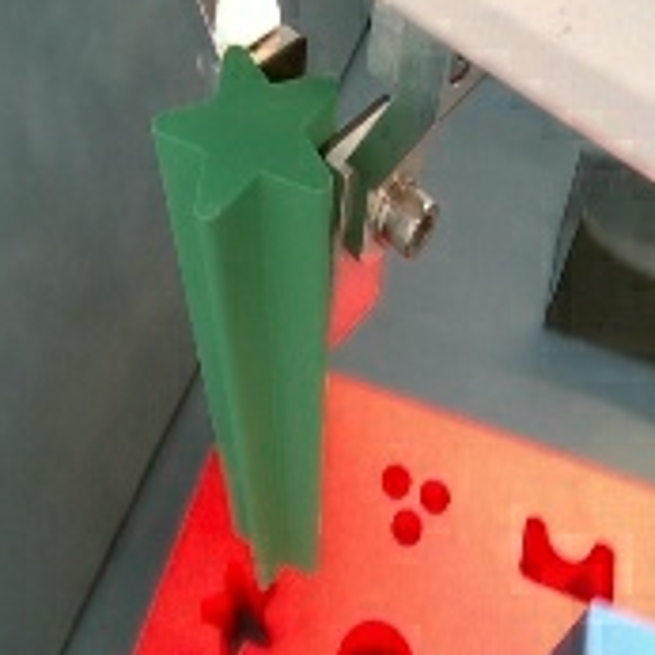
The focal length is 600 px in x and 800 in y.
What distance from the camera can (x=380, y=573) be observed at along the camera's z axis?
28.7 cm

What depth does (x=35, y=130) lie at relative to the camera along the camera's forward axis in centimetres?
34.2

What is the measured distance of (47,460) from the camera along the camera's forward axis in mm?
317

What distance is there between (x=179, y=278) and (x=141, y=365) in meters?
0.056

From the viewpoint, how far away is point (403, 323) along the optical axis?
1.403 ft

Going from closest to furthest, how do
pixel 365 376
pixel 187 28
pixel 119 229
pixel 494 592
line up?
pixel 494 592
pixel 119 229
pixel 365 376
pixel 187 28

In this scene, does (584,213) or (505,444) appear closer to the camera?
(505,444)

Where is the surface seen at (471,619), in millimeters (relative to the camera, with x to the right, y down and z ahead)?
(67, 102, 278)

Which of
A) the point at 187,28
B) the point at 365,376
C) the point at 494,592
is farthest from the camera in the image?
the point at 187,28

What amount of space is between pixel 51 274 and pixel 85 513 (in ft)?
0.352

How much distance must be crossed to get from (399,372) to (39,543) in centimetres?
23.9

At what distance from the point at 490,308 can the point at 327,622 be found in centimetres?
22.6

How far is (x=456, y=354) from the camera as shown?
0.415m

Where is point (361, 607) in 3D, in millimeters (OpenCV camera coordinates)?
(16, 100, 279)

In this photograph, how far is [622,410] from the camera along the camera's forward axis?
395 millimetres

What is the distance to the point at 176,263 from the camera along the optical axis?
0.400 meters

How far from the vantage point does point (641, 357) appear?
1.347ft

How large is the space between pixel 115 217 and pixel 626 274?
1.032ft

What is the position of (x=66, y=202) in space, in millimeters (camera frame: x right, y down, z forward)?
(-158, -57, 348)

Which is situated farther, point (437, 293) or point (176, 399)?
point (437, 293)

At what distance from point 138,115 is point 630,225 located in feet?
1.155

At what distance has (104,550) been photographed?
1.096ft

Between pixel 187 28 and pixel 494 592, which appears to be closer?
pixel 494 592
